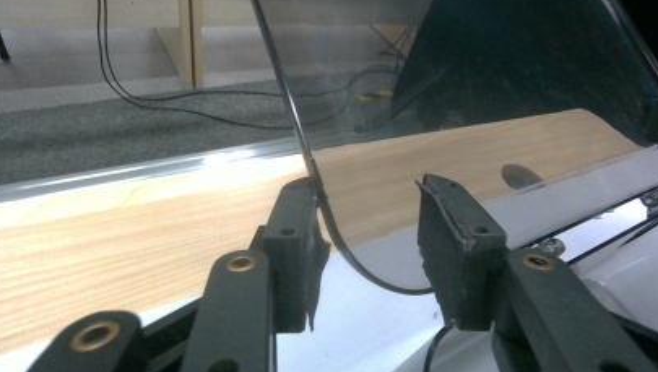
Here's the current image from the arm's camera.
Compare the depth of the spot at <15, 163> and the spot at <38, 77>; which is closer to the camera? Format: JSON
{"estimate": "spot at <15, 163>"}
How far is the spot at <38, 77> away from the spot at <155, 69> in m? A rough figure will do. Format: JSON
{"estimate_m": 0.36}
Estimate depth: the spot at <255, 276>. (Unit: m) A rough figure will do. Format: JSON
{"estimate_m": 0.06}
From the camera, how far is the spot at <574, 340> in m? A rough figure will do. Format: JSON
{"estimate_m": 0.05}
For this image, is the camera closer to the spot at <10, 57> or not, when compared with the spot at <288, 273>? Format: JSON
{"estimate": false}
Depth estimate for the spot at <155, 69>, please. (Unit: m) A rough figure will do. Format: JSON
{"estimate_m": 1.35}
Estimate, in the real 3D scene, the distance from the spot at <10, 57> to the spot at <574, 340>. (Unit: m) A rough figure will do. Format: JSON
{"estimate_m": 1.67}
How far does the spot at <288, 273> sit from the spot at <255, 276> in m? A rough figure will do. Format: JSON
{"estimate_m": 0.01}
